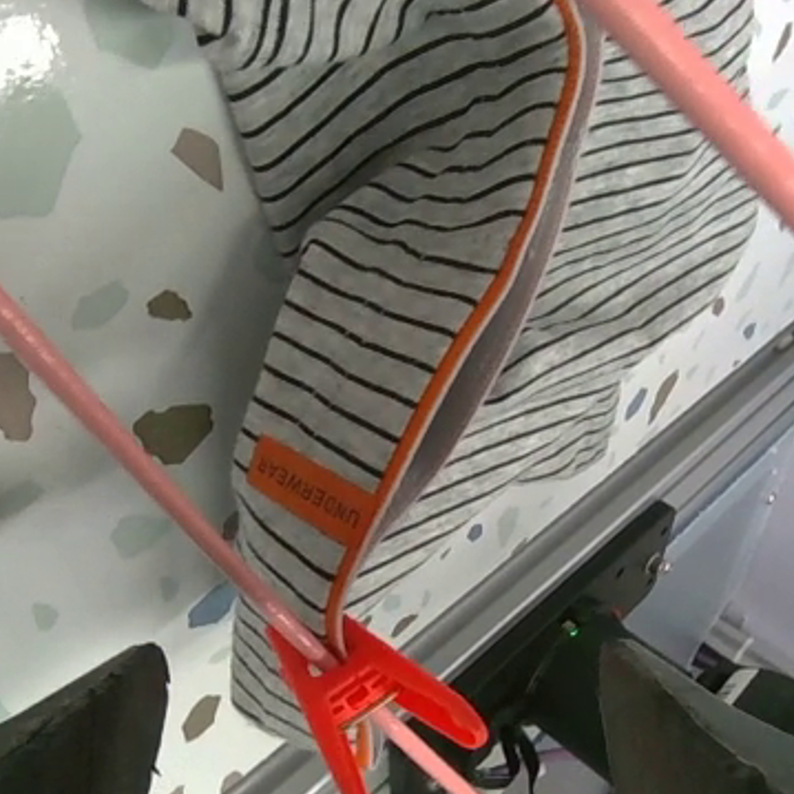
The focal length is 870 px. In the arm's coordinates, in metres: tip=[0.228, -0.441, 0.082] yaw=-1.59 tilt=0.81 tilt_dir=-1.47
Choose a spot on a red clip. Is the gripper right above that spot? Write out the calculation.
Red clip: pixel (377, 677)
Going straight down, the gripper lands at: (318, 595)
Offset right in the image ≈ 0.000 m
Offset up in the image ≈ -0.011 m
Image right, in the arm's axes = (cos(yaw), sin(yaw)) = (cos(-1.59), sin(-1.59)) = (-0.019, -1.000)
Image up, in the arm's axes = (-sin(yaw), cos(yaw)) = (1.000, -0.019)
Move = offset right × image right + offset up × image up = 0.000 × (-0.019, -1.000) + (-0.011) × (1.000, -0.019) = (-0.011, 0.000) m
New position = tip + move = (0.228, -0.441) + (-0.011, 0.000) = (0.217, -0.441) m
Length of the move = √((-0.011)² + 0.000²) = 0.011 m
Lined up (within 0.02 m)? 0.011 < 0.02, so yes
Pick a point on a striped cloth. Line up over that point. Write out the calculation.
Striped cloth: pixel (498, 213)
Going straight down, the gripper lands at: (318, 595)
Offset right in the image ≈ 0.047 m
Offset up in the image ≈ 0.057 m
Image right, in the arm's axes = (cos(yaw), sin(yaw)) = (cos(-1.59), sin(-1.59)) = (-0.019, -1.000)
Image up, in the arm's axes = (-sin(yaw), cos(yaw)) = (1.000, -0.019)
Move = offset right × image right + offset up × image up = 0.047 × (-0.019, -1.000) + 0.057 × (1.000, -0.019) = (0.056, -0.048) m
New position = tip + move = (0.228, -0.441) + (0.056, -0.048) = (0.284, -0.489) m
Length of the move = √(0.056² + (-0.048)²) = 0.074 m
Lined up to begin with (within 0.02 m)? 0.074 ≥ 0.02, so no
